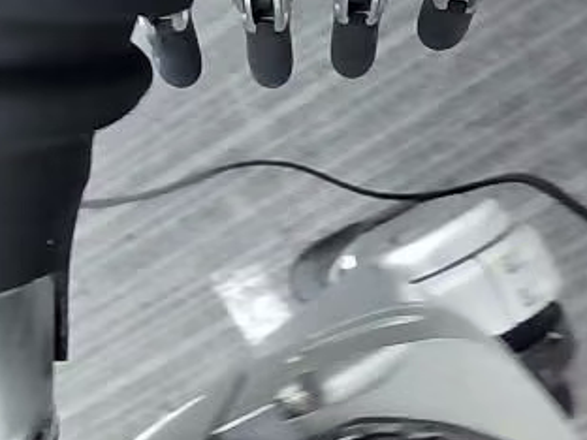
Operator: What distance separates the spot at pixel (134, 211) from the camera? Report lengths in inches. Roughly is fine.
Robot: The spot at pixel (134, 211) sits about 24in away.
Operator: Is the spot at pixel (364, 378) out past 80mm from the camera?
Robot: yes
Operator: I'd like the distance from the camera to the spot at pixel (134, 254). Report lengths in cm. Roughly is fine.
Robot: 62cm or so.
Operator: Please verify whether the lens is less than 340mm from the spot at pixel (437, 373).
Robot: yes
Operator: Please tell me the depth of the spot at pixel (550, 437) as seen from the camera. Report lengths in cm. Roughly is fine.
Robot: Around 15cm.
